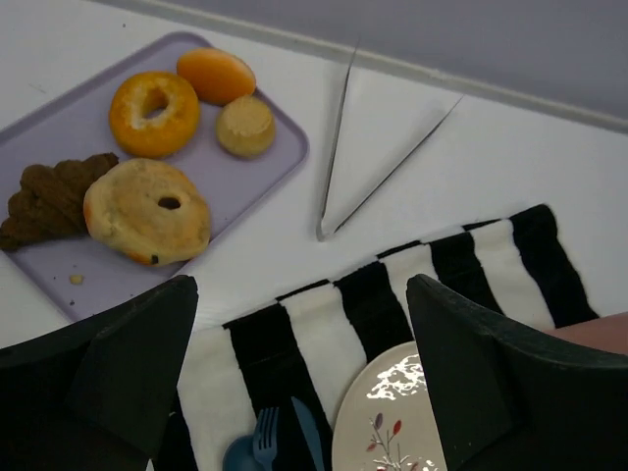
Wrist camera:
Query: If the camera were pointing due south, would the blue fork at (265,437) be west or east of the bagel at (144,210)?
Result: west
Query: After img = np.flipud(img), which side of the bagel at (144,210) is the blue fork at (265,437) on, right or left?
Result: right
